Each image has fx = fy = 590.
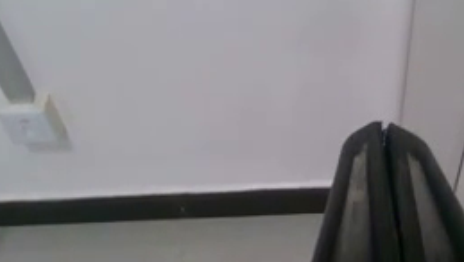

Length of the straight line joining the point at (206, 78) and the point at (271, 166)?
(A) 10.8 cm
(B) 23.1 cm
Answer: (B) 23.1 cm
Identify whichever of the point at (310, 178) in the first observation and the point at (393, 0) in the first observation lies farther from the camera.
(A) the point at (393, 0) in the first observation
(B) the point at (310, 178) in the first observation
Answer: (B) the point at (310, 178) in the first observation
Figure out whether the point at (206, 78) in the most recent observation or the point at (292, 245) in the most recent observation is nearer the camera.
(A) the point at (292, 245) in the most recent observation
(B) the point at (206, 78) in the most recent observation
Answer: (B) the point at (206, 78) in the most recent observation
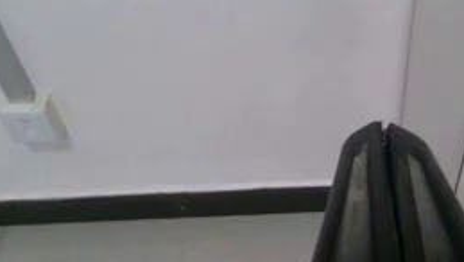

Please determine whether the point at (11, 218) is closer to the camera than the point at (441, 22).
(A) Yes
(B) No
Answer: (B) No
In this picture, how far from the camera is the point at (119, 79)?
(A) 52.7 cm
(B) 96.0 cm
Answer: (B) 96.0 cm
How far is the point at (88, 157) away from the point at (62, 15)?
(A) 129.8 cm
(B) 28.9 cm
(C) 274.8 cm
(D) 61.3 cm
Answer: (B) 28.9 cm
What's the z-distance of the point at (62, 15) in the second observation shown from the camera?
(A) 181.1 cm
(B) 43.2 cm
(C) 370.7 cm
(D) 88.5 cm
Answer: (D) 88.5 cm
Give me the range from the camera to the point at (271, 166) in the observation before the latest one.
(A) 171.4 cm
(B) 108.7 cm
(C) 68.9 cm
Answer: (B) 108.7 cm
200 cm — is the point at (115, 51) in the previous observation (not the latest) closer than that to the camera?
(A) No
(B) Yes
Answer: (B) Yes
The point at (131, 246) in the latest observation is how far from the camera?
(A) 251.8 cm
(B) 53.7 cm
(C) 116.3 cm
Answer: (C) 116.3 cm
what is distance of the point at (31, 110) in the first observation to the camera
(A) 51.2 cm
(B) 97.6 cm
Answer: (B) 97.6 cm
